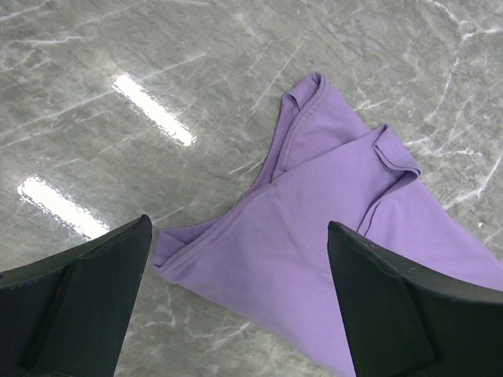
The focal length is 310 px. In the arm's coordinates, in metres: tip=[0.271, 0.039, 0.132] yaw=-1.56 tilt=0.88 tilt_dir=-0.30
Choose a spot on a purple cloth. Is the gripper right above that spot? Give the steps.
Purple cloth: at (255, 259)
Where the gripper would land: (194, 203)
Gap right in the image ≈ 0.057 m
Gap up in the image ≈ -0.054 m
Image right, in the arm's axes = (cos(yaw), sin(yaw)) = (cos(-1.56), sin(-1.56)) = (0.011, -1.000)
Image up, in the arm's axes = (-sin(yaw), cos(yaw)) = (1.000, 0.011)
Move = gap right * image right + gap up * image up = 0.057 * (0.011, -1.000) + (-0.054) * (1.000, 0.011) = (-0.053, -0.058) m
Goal = tip + move = (0.271, 0.039) + (-0.053, -0.058) = (0.218, -0.019) m
Length of the move = sqrt((-0.053)^2 + (-0.058)^2) = 0.079 m
Lined up (within 0.02 m)? 0.079 >= 0.02, so no
